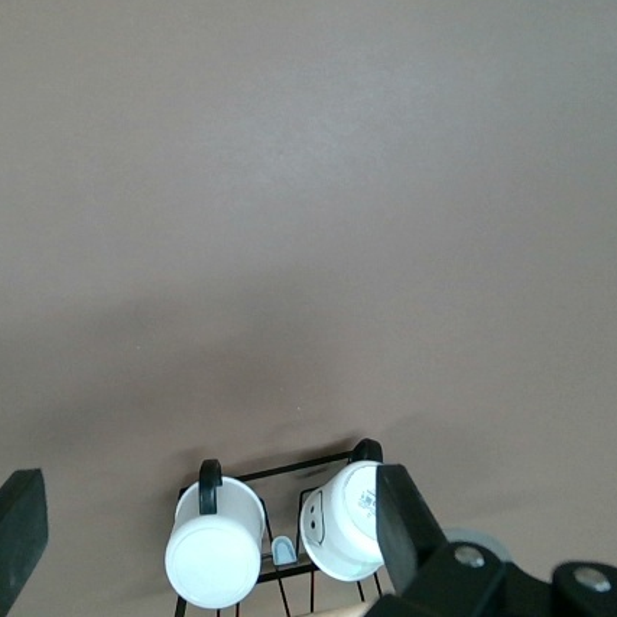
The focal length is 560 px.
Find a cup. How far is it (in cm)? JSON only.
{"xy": [214, 544], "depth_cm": 47.8}
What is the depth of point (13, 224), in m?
0.582
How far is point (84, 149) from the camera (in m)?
0.571
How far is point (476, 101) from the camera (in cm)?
56.1
